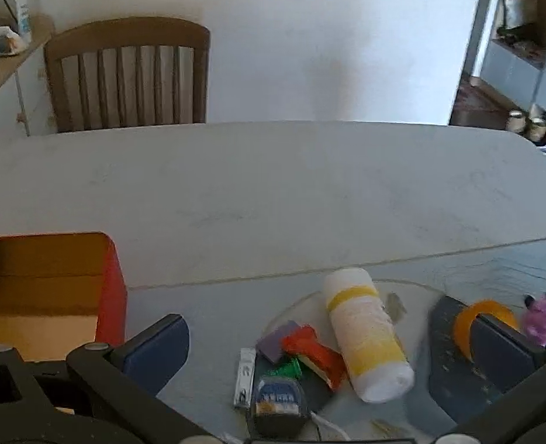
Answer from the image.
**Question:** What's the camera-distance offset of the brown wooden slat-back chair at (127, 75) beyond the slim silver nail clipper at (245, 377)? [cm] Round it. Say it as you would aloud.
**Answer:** eighty-one centimetres

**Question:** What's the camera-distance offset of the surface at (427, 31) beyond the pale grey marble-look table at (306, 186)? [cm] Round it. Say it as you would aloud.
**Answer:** seventy-two centimetres

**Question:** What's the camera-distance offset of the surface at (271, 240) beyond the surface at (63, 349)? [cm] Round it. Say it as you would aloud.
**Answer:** eleven centimetres

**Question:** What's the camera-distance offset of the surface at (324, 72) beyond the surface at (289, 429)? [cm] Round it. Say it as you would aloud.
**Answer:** one hundred centimetres

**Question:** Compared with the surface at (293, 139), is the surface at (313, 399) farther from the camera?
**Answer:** nope

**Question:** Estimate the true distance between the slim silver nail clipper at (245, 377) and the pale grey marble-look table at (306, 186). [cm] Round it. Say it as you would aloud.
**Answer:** twenty-seven centimetres

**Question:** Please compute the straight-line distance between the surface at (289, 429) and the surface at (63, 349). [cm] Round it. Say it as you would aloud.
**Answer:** twenty centimetres

